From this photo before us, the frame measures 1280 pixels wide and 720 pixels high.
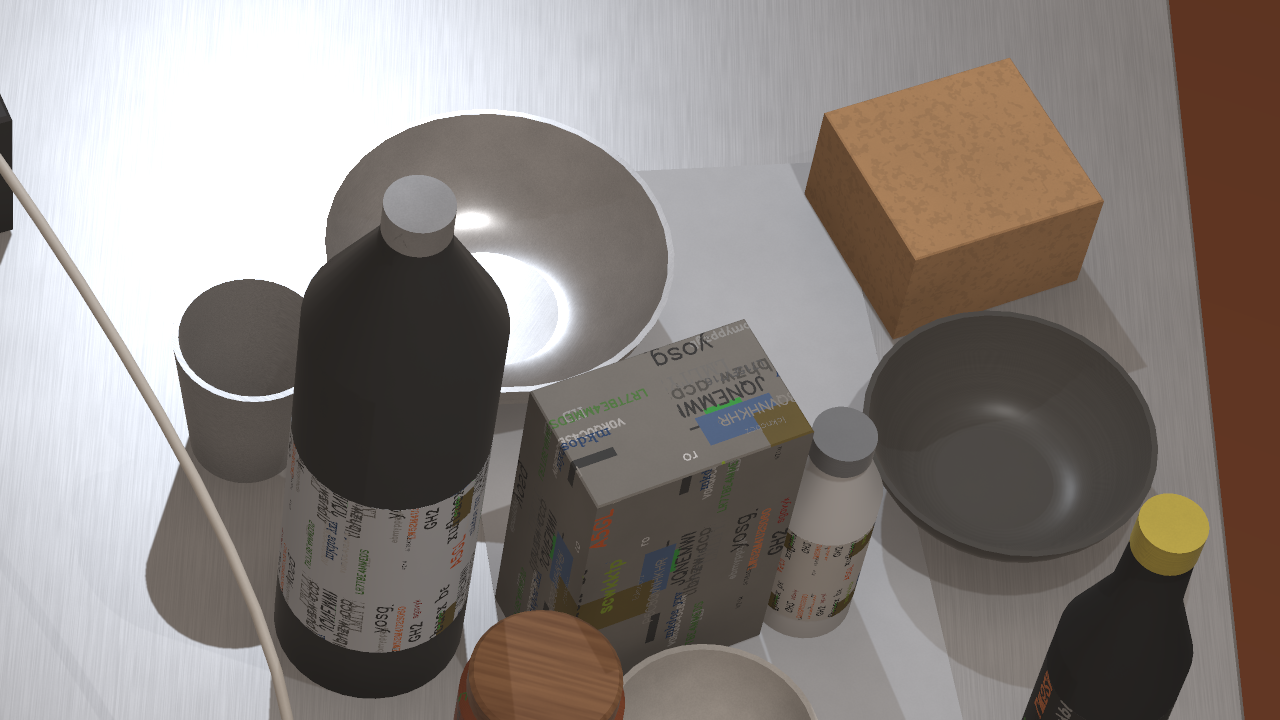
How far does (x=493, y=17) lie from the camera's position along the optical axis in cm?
210.2

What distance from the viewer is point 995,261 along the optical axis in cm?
199.2

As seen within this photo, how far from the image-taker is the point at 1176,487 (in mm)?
1976

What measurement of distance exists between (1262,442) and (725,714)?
112.6 centimetres

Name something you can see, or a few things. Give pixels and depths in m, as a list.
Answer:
- cup (240, 359): 1.919 m
- bottle (828, 527): 1.823 m

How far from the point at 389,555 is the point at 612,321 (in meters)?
0.26

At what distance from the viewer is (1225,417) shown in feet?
9.55

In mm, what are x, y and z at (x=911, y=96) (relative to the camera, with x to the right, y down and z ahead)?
(136, -132, 2016)

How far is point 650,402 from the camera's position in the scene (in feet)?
5.77

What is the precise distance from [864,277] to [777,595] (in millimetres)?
211

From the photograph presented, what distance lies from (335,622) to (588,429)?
0.506 ft

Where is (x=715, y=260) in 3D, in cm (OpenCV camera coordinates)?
(3.8, -5.0, 202.5)

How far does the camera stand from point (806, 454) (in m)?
1.77

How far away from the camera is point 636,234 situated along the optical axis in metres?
1.98

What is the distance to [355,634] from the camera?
180.7cm

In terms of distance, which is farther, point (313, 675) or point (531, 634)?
point (313, 675)

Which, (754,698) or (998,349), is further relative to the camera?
(998,349)

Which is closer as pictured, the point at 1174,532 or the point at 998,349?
the point at 1174,532
